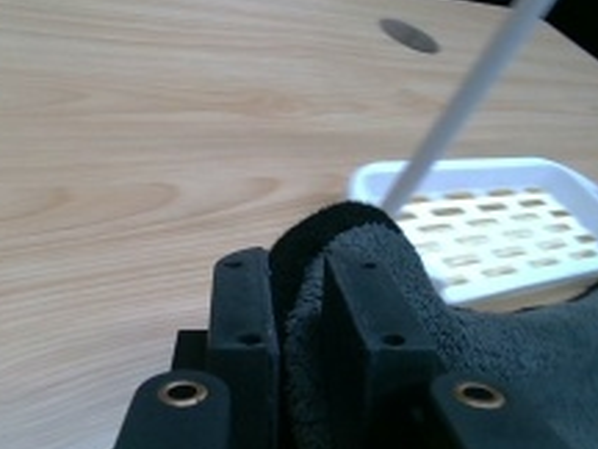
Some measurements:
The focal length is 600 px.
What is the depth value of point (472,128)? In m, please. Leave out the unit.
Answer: 0.387
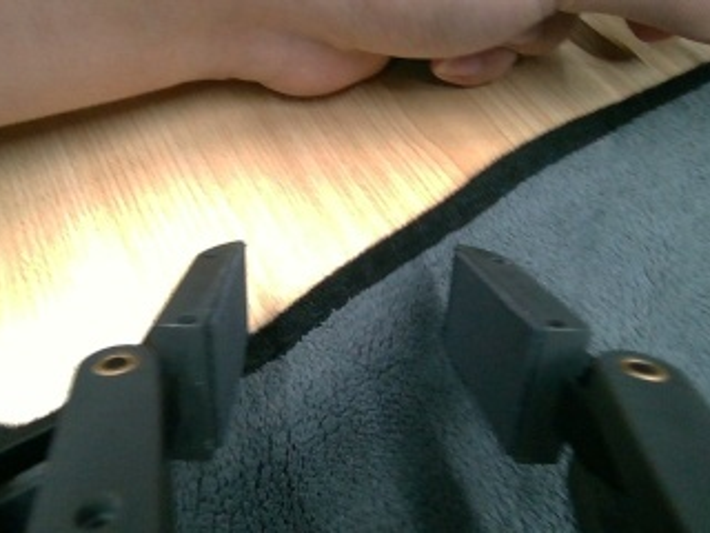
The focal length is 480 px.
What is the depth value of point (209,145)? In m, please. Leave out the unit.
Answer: 0.137
